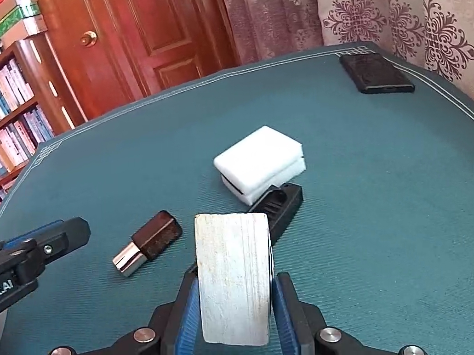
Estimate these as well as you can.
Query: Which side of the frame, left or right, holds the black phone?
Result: Right.
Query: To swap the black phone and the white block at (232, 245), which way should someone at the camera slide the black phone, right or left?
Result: Left.
